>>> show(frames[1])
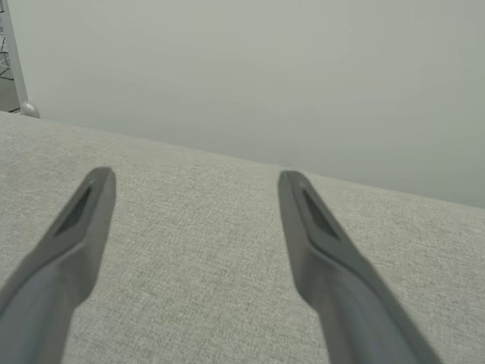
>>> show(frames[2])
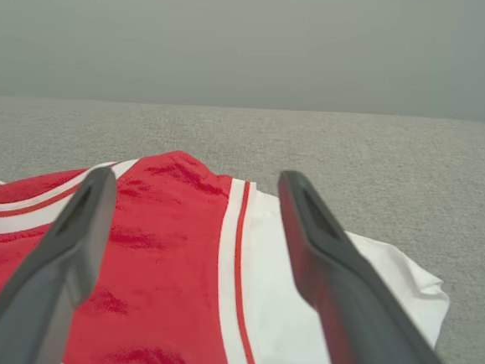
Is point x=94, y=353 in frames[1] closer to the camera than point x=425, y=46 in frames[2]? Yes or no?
Yes
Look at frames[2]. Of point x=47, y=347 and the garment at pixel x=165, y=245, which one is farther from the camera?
The garment at pixel x=165, y=245
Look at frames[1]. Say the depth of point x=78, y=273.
8.0 cm
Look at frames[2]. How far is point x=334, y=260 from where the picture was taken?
8.2 cm
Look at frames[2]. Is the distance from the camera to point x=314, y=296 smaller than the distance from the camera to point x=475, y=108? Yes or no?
Yes
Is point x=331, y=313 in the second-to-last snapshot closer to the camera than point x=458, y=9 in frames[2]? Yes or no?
Yes
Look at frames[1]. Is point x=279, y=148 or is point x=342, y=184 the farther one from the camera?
Point x=279, y=148
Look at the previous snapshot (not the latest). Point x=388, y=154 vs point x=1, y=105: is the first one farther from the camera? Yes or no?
No
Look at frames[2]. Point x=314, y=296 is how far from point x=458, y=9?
58.3 cm
